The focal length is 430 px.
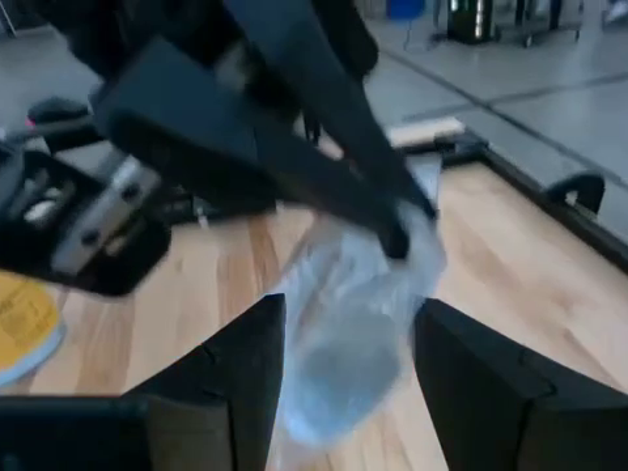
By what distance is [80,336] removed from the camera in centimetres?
43.5

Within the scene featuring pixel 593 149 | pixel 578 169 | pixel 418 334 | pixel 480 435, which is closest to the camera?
pixel 480 435

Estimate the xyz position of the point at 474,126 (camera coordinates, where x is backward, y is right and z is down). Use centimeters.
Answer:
(-286.1, 107.1, -73.2)

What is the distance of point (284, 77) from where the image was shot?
0.099 metres

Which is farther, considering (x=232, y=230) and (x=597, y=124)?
(x=597, y=124)

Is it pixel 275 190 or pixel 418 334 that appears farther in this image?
pixel 275 190

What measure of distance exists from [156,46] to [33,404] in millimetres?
90

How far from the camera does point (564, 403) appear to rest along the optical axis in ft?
0.186

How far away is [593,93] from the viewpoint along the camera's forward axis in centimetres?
306.9

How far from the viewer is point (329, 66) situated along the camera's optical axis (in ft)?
0.317

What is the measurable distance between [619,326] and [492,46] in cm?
477.4

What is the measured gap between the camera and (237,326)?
0.274 feet

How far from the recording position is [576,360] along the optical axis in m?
0.349

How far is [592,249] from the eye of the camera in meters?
0.457

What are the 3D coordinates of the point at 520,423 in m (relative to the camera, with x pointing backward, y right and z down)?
(-0.061, 0.030, 0.027)

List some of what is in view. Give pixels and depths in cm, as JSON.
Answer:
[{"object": "sachet", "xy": [349, 321], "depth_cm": 10.7}]

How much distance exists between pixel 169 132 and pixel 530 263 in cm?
43.9

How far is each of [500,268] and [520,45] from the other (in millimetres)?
4723
